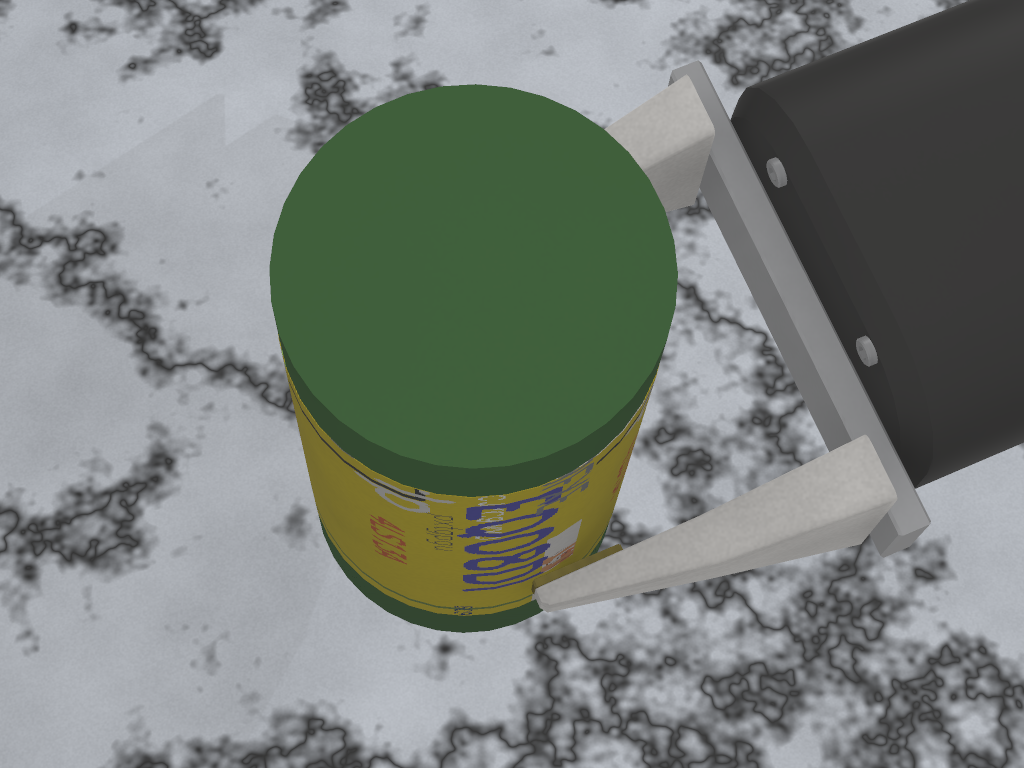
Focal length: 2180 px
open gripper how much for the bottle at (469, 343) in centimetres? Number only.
5.4
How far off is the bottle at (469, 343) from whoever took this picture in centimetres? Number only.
28.7
